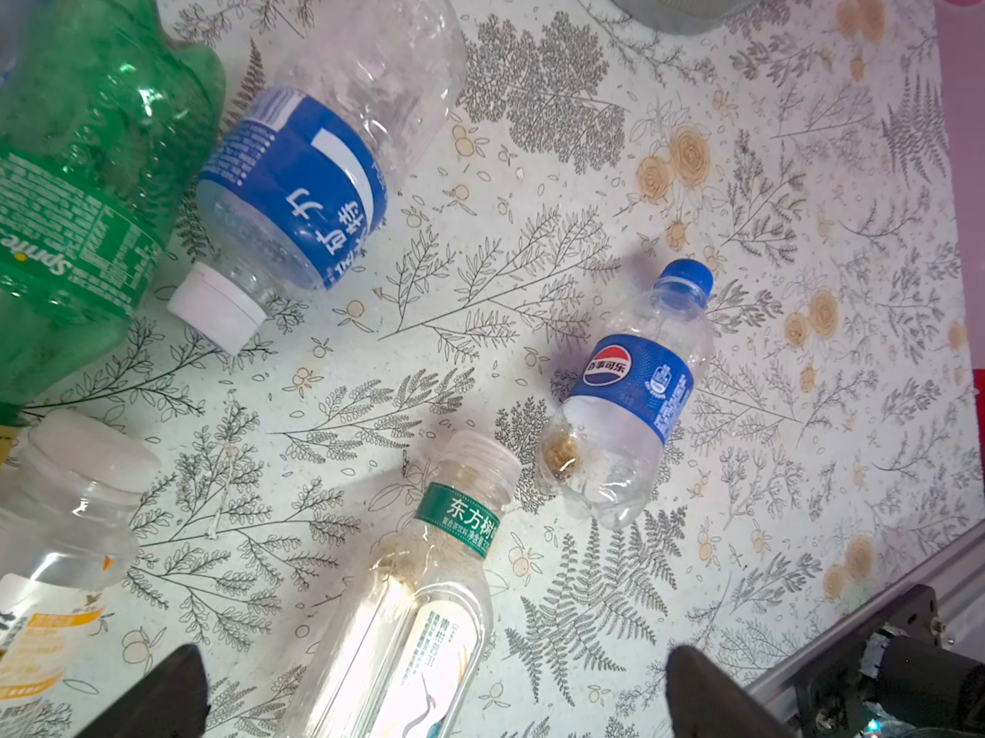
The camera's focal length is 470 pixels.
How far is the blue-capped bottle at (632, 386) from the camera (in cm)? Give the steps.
Real size ≈ 5.4 cm
Endpoints: (586, 365), (683, 409)
Size in the image = sqrt((683 - 586)^2 + (409 - 365)^2) = 107 px
Depth = focal length * real size / size in the image = 470 * 5.4 / 107 = 23.7 cm
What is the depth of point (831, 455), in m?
0.400
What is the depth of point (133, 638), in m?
0.204
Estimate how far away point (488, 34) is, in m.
0.272
